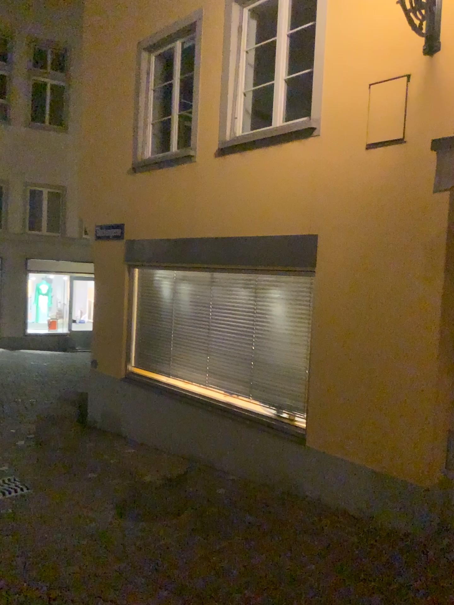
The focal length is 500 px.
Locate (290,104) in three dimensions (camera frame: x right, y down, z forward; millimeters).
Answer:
(599, -1776, 4660)

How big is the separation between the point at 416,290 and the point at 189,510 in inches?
99.0

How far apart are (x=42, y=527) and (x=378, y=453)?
263 centimetres

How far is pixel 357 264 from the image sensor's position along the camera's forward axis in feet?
13.3

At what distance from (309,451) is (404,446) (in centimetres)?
89

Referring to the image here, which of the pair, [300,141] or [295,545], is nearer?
[295,545]

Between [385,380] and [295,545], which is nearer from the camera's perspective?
[295,545]

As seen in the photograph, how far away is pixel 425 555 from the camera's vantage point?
3.42 metres

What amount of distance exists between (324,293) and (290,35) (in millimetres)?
2445

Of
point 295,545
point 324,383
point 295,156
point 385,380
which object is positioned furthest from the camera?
point 295,156

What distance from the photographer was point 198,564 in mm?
3309

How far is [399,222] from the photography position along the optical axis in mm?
3770

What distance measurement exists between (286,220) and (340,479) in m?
2.30

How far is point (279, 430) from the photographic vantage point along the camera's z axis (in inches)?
186

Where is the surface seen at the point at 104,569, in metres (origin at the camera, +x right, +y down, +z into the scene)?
(-0.79, 1.78, 3.27)

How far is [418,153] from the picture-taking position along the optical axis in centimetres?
367

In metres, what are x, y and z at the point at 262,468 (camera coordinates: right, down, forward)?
(0.35, 1.64, 4.79)

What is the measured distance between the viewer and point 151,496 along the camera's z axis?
4.27 meters

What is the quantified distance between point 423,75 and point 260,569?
3.59 m

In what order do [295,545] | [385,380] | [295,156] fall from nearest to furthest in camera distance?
[295,545] < [385,380] < [295,156]

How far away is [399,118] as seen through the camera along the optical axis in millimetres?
3775

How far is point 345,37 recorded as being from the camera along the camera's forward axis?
415cm
